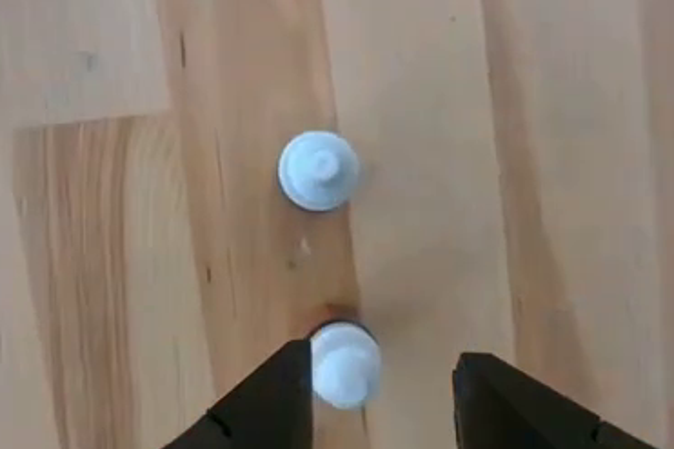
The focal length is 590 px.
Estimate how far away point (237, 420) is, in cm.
7.2
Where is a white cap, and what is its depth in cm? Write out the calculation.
Position in the image: (318, 169)
Endpoints: (318, 131), (318, 209)
Span in pixels = 209 - 131 = 78 px
Real span ≈ 1.6 cm
Depth = focal length · real span / span in pixels = 590 · 1.6 / 78 = 12.1 cm
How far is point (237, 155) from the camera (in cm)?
15.8
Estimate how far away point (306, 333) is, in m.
0.164
